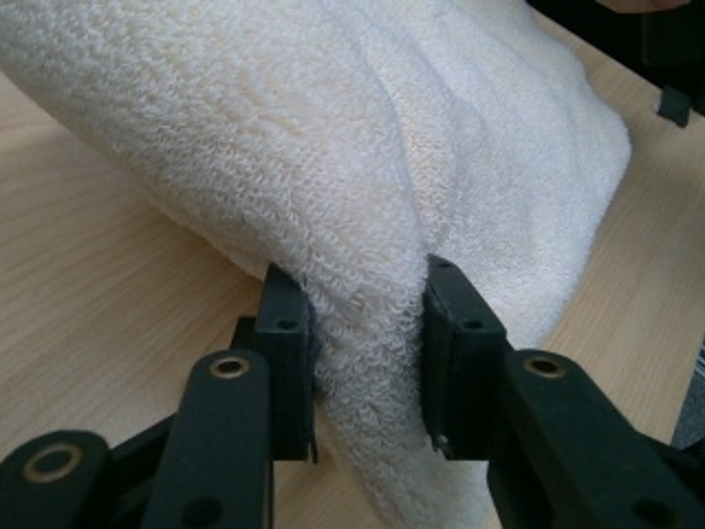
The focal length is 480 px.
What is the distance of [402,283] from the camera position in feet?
0.295

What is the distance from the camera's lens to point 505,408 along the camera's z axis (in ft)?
0.230

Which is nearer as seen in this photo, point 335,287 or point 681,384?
point 335,287

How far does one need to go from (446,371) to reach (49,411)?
0.373 ft

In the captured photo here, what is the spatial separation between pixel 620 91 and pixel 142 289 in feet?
1.127

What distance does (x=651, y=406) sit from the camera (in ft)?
0.648

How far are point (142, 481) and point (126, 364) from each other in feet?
0.291

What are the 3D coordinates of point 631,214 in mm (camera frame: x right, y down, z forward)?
(148, -27, 268)

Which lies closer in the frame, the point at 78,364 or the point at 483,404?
the point at 483,404

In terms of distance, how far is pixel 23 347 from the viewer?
0.439 feet

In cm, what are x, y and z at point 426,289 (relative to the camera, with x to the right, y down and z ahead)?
(1.4, 0.5, 9.1)

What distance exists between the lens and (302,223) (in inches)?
3.42

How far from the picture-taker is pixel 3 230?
15.1cm

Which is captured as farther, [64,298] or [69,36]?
[64,298]

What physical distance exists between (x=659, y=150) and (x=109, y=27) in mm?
337

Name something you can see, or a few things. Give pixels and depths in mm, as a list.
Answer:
- towel [340,133]: 92 mm

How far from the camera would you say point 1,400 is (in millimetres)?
124

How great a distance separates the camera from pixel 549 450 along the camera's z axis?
2.23 inches
